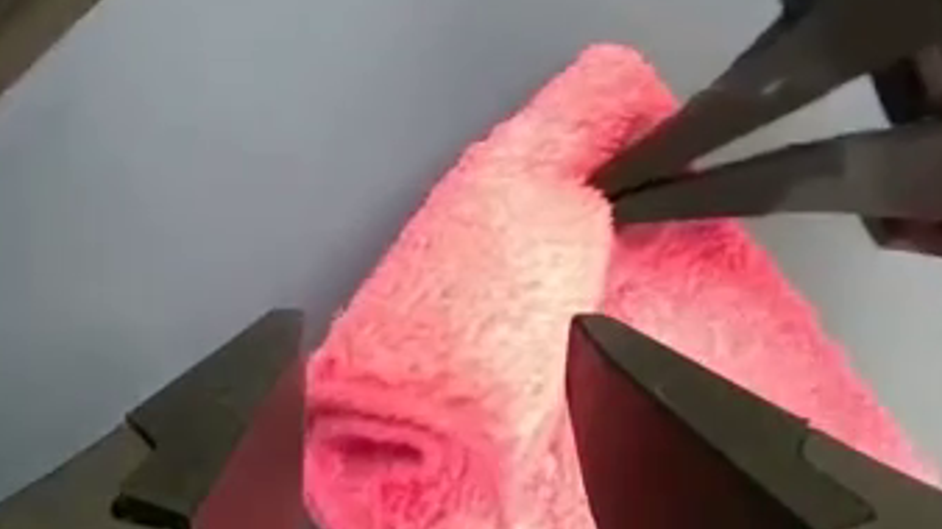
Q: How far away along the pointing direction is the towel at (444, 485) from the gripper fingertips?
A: Approximately 1.2 inches
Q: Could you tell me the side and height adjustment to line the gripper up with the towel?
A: 0.2 inches to the right, then 1.7 inches down
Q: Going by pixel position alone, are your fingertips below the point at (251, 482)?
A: No
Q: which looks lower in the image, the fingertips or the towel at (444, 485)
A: The towel at (444, 485)
